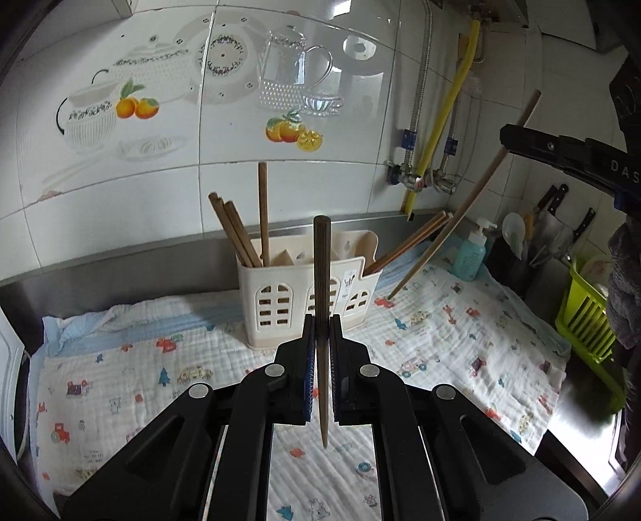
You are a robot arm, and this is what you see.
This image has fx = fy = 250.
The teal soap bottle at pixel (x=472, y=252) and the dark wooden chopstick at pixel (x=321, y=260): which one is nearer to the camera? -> dark wooden chopstick
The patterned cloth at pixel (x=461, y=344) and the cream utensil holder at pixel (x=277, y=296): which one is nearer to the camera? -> cream utensil holder
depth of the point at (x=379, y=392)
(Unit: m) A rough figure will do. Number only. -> 0.07
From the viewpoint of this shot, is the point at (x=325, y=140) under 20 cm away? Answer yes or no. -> No.
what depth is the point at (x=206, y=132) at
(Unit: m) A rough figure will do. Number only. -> 0.28
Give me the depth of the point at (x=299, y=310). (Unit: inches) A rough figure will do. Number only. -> 12
